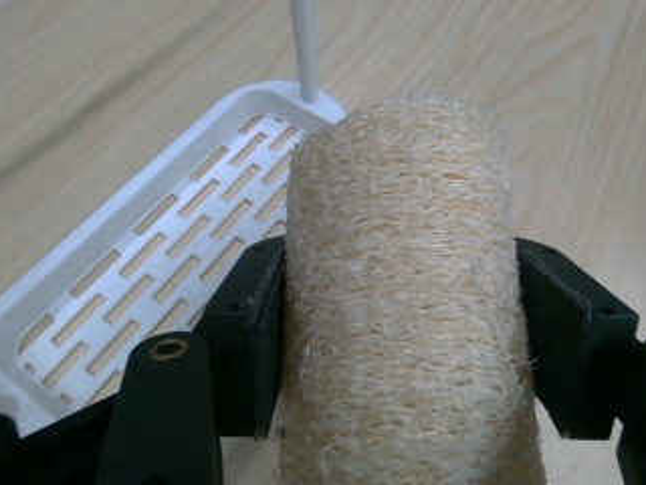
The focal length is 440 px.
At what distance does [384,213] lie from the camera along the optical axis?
64 mm

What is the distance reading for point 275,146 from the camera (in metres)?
0.200

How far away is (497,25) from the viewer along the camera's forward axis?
23.7cm

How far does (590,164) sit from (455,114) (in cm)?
16.1

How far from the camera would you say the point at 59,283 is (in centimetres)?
16.8

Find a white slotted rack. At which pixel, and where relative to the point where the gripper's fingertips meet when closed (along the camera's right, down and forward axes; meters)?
(148, 257), offset (-0.087, -0.002, 0.065)

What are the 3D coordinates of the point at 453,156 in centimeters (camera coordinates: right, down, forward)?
(2.0, -1.3, 6.6)

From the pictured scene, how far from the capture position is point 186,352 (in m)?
0.067

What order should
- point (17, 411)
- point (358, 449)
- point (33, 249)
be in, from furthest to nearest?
point (33, 249)
point (17, 411)
point (358, 449)

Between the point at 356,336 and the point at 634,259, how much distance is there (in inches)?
6.56

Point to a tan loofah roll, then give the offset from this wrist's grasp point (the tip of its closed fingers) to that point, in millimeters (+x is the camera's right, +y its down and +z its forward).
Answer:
[400, 294], offset (-8, 0, -53)

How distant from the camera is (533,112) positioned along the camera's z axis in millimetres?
208

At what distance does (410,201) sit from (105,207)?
14.4 centimetres

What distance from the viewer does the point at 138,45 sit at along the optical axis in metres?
0.235

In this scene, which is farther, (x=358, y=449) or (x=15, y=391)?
(x=15, y=391)

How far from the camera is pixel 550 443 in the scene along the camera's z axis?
14.2cm

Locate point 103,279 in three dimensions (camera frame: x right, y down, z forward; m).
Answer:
(-0.083, 0.014, 0.174)

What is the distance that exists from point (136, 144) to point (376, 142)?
0.555 feet
